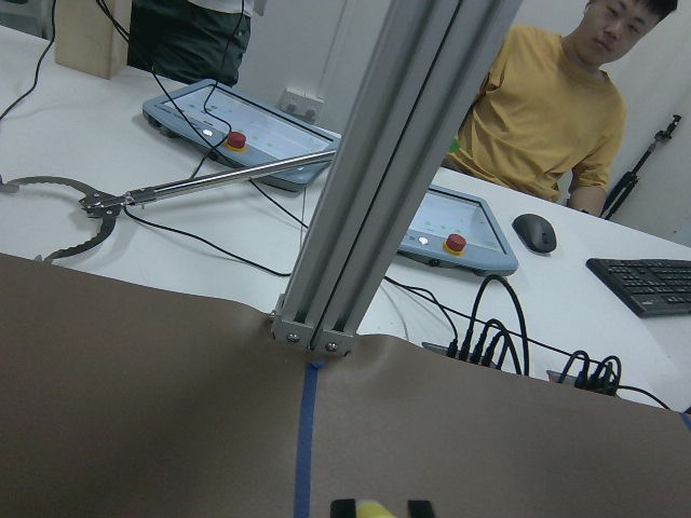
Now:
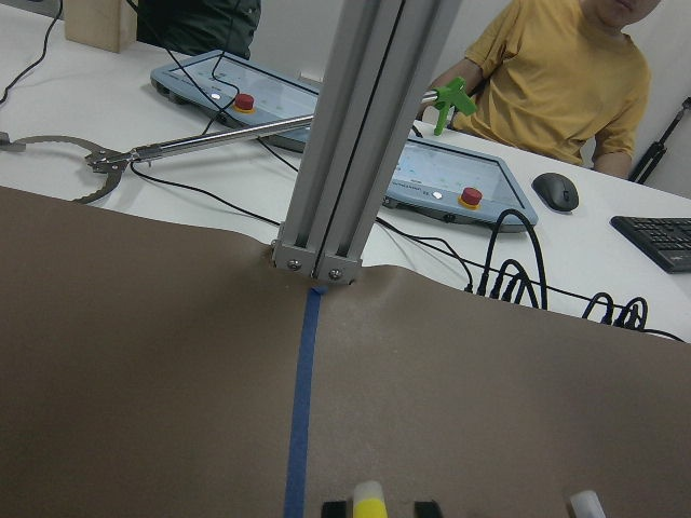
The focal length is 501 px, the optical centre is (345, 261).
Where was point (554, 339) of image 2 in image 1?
[536, 408]
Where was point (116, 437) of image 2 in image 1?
out of view
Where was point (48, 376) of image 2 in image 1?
[58, 470]
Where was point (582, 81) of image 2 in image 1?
[561, 117]
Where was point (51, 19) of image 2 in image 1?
[45, 44]
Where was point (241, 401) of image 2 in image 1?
[244, 490]
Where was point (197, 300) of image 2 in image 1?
[199, 378]
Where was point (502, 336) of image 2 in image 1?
[488, 406]
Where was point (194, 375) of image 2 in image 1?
[199, 462]
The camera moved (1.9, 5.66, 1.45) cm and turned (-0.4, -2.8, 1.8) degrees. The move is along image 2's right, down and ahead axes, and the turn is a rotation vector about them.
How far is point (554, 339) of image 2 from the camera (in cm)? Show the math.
Match in image 1: (536, 408)
Lens distortion: small
With the camera's turn undone = (536, 408) rotated by (0.4, 2.8, -1.8) degrees = (569, 401)
Parallax in y = 401 − 339 = 62 px
Pixels from centre = 401 − 261 = 140 px
Depth = (focal length × move down − pixels from centre × move ahead) / parallax = (501 × 5.66 − 140 × 1.45) / 62 = (2835.66 − 203) / 62 = 2632.66 / 62 = 42.5 cm
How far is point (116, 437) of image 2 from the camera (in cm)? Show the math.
Match in image 1: out of view, so can't triangulate
Depth ≈ 25.5 cm
